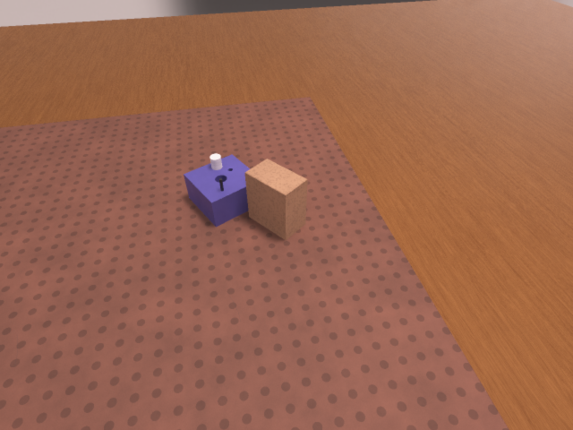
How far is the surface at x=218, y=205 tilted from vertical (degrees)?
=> 1 degree
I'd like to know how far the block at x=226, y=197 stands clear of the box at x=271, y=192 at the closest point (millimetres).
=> 6 millimeters
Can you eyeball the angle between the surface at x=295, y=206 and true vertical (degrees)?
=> 0 degrees
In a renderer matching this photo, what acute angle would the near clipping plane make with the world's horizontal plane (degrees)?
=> 47 degrees
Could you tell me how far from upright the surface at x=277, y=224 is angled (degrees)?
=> 0 degrees
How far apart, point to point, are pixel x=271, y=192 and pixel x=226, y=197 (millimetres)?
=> 81 millimeters
